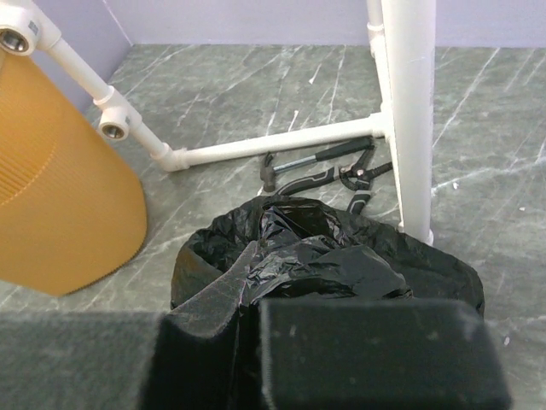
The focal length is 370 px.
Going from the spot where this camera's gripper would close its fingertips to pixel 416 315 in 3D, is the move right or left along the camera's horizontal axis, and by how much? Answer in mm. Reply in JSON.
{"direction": "right", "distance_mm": 16}

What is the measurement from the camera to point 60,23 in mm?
767

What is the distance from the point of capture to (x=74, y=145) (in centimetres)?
44.7

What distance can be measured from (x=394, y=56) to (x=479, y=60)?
0.447 metres

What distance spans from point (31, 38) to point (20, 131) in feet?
0.313

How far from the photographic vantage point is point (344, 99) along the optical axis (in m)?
0.592

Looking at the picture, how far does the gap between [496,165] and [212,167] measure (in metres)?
0.410

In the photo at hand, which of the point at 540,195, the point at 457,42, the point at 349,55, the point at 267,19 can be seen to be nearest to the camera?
the point at 540,195

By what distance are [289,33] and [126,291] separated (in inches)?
20.93

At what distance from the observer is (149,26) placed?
0.843 meters

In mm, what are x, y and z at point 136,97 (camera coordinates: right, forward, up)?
(-286, 780, 225)

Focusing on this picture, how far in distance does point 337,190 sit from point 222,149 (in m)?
0.199

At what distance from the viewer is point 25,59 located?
40.9cm

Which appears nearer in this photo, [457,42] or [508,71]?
[508,71]

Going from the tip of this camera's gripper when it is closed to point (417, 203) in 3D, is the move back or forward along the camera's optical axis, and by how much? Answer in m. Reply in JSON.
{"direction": "forward", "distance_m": 0.167}

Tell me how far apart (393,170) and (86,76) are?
0.413 metres

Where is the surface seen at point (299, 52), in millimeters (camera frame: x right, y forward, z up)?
(49, 686, 283)

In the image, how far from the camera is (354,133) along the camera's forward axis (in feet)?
1.733

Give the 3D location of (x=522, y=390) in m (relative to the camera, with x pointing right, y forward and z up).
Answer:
(0.234, 0.340, -0.174)

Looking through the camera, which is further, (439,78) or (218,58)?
(218,58)

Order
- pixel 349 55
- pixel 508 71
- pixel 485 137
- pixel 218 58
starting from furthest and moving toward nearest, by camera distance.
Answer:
pixel 218 58 → pixel 349 55 → pixel 508 71 → pixel 485 137

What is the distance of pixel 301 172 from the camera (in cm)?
54.4

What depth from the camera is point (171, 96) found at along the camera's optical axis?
0.745m

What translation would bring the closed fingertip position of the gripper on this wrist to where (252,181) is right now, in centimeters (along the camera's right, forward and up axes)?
(-2.9, 41.9, 5.4)

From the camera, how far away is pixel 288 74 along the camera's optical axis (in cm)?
66.4

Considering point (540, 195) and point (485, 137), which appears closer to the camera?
point (540, 195)

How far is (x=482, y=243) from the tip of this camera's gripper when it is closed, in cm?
36.1
